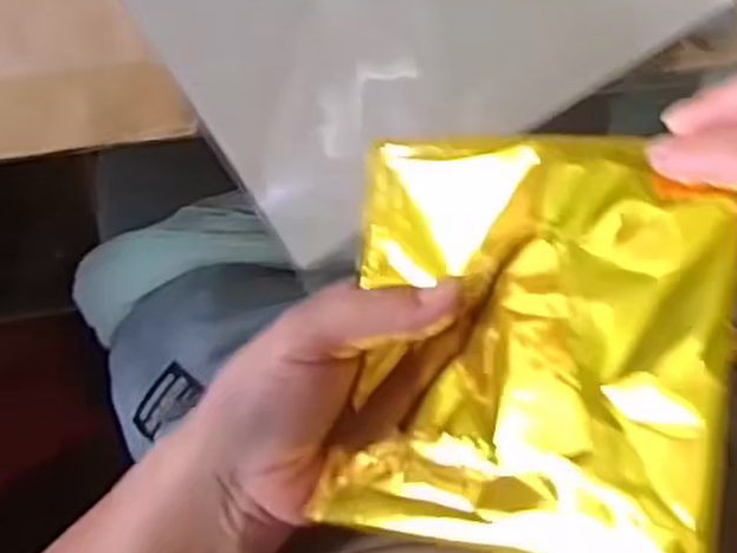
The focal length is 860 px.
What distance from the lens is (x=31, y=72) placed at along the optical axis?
34.9cm

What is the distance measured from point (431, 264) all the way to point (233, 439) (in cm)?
8.9

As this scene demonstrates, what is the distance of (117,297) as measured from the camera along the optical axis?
0.60 metres

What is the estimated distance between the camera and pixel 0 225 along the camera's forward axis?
3.307 ft

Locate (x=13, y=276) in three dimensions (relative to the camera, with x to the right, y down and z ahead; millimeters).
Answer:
(-364, -1, 1023)

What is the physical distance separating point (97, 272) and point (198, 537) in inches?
12.59

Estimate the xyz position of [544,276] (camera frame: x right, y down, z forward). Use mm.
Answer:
(57, 0, 272)

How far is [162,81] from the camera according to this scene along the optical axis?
34.3 centimetres

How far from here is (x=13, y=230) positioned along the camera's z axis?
1019 mm

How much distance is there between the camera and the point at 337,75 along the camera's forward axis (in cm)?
33.3

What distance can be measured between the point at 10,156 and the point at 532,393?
219 millimetres

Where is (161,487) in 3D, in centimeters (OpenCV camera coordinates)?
(-6.8, 7.2, 32.1)

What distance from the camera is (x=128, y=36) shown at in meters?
0.34

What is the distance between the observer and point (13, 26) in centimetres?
34.8

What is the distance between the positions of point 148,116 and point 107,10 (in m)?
0.04

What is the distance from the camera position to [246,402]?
0.30 metres
